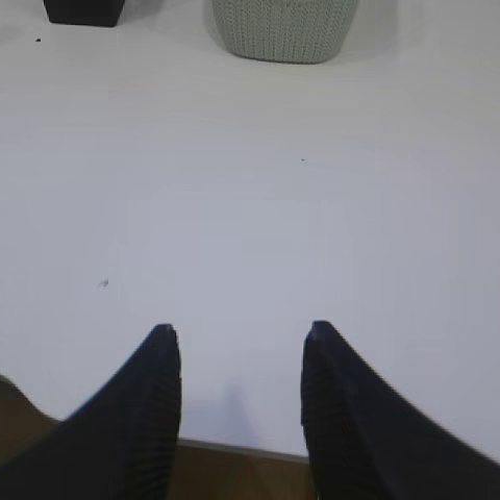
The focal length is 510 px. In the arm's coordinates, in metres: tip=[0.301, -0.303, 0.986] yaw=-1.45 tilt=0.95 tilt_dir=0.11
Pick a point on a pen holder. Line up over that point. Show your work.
Pen holder: at (302, 31)
Where the gripper would land: (226, 456)
Error right in the picture ≈ 0.072 m
Error up in the picture ≈ 0.369 m
Picture right, in the arm's axes = (cos(yaw), sin(yaw)) = (cos(-1.45), sin(-1.45)) = (0.121, -0.993)
Picture up, in the arm's axes = (-sin(yaw), cos(yaw)) = (0.993, 0.121)
Move = error right * picture right + error up * picture up = 0.072 * (0.121, -0.993) + 0.369 * (0.993, 0.121) = (0.375, -0.027) m
Goal = tip + move = (0.301, -0.303) + (0.375, -0.027) = (0.676, -0.330) m
Length of the move = sqrt(0.375^2 + (-0.027)^2) = 0.376 m
Lined up before moving (within 0.02 m)? 0.376 >= 0.02, so no
